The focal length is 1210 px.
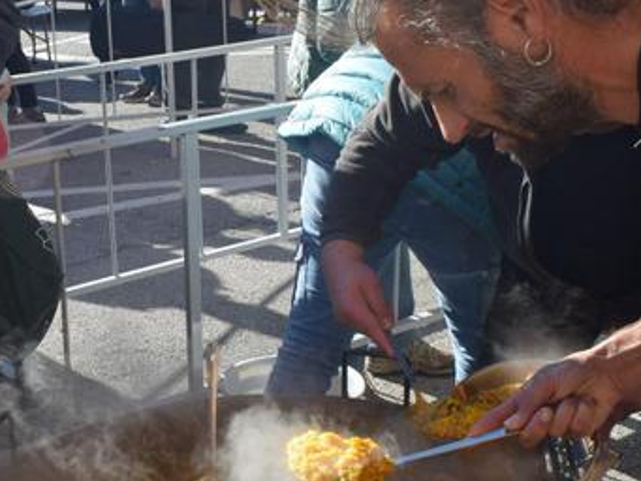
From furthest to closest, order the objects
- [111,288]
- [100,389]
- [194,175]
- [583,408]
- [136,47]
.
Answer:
[136,47], [111,288], [100,389], [194,175], [583,408]

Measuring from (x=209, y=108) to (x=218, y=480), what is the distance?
7.01 meters

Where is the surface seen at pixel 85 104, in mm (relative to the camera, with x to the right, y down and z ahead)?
(-2135, -1244, 10811)

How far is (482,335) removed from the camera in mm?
3759

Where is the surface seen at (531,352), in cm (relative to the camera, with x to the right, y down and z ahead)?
(59, 31, 352)

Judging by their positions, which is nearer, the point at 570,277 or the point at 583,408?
the point at 583,408

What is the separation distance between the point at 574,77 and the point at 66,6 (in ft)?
51.5

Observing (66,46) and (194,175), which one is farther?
(66,46)

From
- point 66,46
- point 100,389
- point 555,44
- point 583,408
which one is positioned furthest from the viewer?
point 66,46

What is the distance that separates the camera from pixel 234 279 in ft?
20.9

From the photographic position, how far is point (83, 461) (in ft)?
9.83

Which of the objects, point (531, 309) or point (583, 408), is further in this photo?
point (531, 309)

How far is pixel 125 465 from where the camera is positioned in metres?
3.09

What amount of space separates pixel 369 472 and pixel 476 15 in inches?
47.2

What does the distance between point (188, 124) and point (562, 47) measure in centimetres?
220

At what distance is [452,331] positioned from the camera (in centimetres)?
393

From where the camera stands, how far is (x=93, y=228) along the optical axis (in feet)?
23.5

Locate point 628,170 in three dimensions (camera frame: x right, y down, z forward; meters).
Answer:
(0.67, -0.16, 2.77)

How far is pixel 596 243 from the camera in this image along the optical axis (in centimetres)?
286

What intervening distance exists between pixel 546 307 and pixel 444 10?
1.77m

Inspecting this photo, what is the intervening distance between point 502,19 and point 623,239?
1.20 m

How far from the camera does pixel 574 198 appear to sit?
2.82 meters

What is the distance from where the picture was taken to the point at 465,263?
371cm
